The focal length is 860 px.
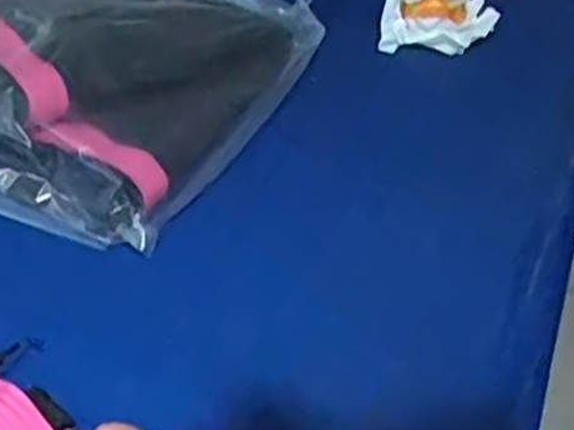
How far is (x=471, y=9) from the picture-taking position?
3.264 feet

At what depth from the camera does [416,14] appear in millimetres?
968

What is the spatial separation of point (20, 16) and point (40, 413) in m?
0.362

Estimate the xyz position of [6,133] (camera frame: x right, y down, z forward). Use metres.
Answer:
(-0.210, -0.061, 0.636)

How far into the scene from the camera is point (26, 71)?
663 mm

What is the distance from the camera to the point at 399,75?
38.77 inches

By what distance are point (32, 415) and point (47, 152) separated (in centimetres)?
21.6

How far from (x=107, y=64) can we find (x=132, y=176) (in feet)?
0.428

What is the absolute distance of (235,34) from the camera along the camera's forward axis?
0.823 m

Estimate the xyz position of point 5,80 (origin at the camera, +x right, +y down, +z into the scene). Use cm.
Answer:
(-20.8, -10.0, 62.6)

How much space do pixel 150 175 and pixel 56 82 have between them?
0.344 feet

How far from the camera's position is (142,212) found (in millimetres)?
626

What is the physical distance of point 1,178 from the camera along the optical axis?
0.667 metres

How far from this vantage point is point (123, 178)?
24.48 inches

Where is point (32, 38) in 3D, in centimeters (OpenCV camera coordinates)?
(-20.8, -14.5, 69.2)

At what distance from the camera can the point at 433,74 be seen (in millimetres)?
979

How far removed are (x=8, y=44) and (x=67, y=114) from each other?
0.240ft

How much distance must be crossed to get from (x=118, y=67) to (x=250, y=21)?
15.7 cm
